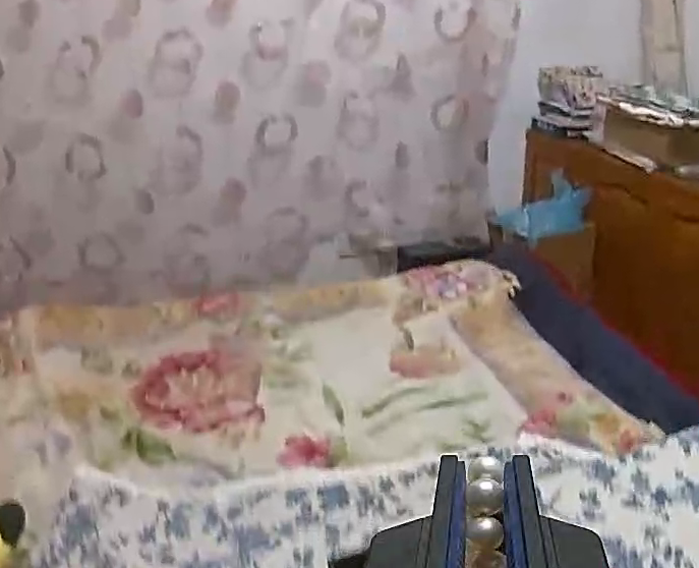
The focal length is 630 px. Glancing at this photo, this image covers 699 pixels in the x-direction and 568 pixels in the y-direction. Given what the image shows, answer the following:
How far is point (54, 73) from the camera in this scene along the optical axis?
176.9cm

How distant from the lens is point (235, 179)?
82.13 inches

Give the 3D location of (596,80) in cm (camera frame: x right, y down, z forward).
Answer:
(91.0, -79.2, 216.4)

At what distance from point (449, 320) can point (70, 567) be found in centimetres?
95.3

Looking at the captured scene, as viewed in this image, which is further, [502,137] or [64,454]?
[502,137]

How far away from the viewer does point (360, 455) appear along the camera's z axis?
0.96 meters

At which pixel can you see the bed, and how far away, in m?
(303,401), 1.115 m

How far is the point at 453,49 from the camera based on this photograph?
6.894 ft

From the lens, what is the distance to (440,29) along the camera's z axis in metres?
2.06

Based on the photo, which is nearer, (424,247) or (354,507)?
(354,507)

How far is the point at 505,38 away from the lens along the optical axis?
2.13 m

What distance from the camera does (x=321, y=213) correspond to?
2.22 metres

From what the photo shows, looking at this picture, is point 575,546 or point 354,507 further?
point 354,507

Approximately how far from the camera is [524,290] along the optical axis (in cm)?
146.6

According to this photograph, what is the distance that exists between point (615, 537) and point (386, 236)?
193.8 cm

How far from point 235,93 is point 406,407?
1324 millimetres

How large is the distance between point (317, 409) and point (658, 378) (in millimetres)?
653

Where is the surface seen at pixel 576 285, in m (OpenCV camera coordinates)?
(0.753, 0.002, 1.990)
